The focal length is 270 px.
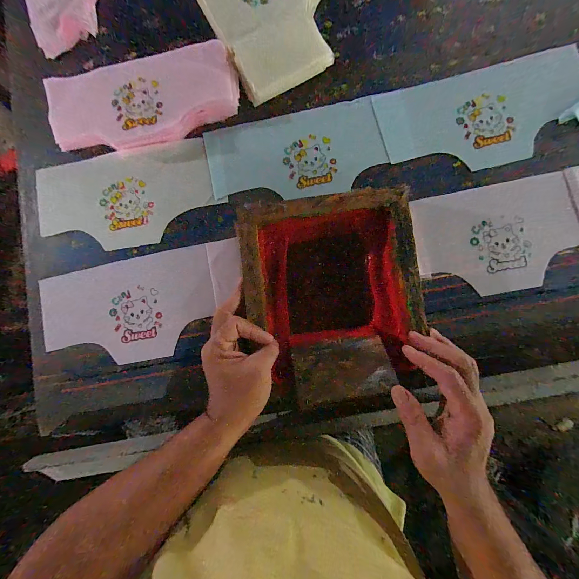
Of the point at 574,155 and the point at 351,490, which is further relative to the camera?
the point at 574,155

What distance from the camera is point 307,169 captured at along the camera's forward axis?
1.352 feet

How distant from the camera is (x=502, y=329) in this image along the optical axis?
38.7 centimetres

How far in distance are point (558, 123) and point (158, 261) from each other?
63.7cm

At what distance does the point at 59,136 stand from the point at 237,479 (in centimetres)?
56.9

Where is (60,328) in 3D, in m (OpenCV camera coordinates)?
(-0.362, 0.061, 0.411)

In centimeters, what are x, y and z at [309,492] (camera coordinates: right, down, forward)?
(2.2, 22.4, 29.8)

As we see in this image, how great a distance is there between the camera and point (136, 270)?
0.404 metres

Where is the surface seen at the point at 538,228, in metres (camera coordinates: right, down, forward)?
(0.358, -0.088, 0.394)

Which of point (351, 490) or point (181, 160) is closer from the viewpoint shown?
point (351, 490)

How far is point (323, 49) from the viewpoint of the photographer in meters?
0.417

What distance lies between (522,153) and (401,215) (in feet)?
0.751

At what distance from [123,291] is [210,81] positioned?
1.180 ft

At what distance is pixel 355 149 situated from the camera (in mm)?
413

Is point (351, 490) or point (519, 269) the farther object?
point (519, 269)

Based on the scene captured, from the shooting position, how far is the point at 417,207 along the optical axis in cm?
39.8

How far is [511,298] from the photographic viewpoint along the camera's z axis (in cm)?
39.2

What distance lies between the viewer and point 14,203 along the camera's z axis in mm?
434

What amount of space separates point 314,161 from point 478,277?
295 millimetres

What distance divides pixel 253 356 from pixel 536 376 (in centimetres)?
55.5

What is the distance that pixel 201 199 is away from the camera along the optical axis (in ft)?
1.353
